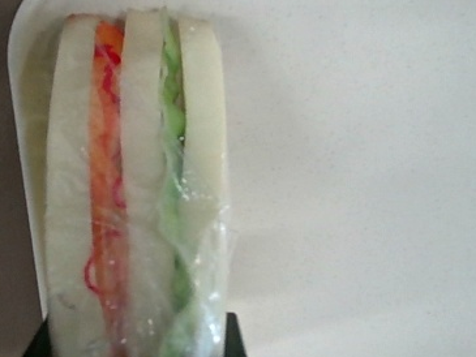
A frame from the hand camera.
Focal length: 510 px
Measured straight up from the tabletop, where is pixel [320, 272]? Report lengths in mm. 0 millimetres.
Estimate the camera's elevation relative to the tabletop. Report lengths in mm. 171 millimetres.
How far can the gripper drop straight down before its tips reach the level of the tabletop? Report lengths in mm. 43 millimetres.
